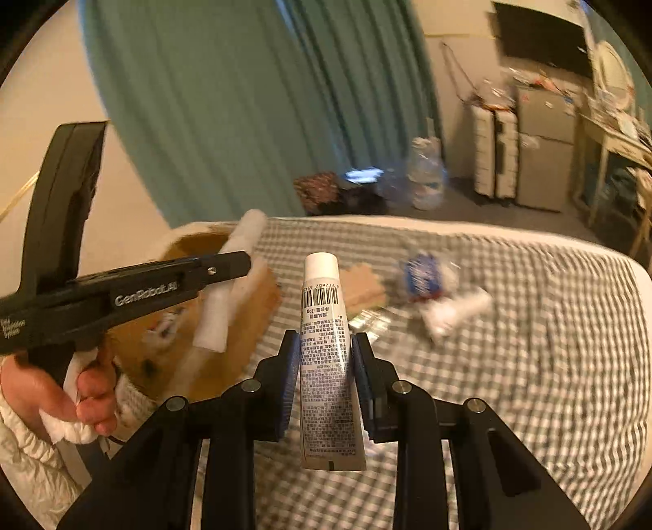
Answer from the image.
[request] Camera distance of the surface at (326,197)?
[reply] 1752 millimeters
[request] Camera distance of the surface at (517,137)?
[reply] 960 millimeters
[request] Camera distance of the surface at (534,347)?
[reply] 240 millimeters
[request] Camera distance of the surface at (457,157)?
[reply] 1577 millimeters
[request] Camera distance of the surface at (253,79)?
[reply] 1128 millimeters
[request] Camera distance of the surface at (250,327)?
[reply] 370 millimeters
